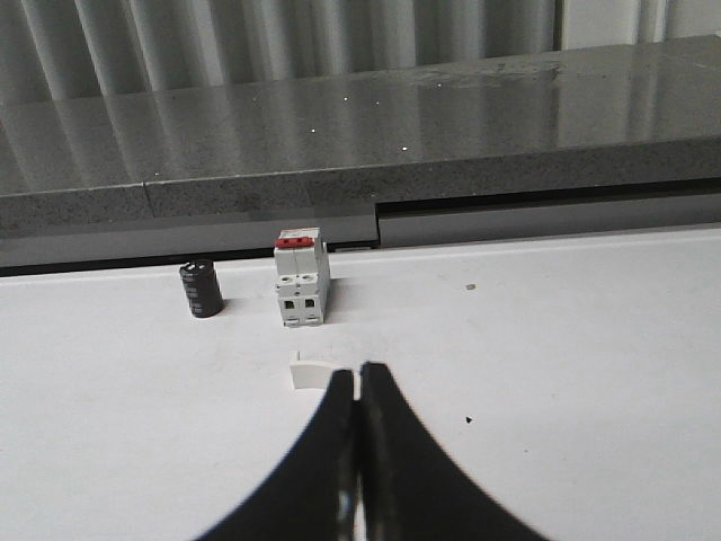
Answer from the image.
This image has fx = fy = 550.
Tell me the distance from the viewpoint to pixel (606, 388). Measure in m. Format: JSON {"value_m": 0.375}
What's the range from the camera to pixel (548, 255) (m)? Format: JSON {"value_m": 0.545}
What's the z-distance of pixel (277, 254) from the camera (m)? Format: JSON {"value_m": 0.464}
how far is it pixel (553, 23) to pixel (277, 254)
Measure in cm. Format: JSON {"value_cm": 78.8}
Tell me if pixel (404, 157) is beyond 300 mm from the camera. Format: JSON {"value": true}
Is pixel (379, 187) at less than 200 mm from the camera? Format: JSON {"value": false}
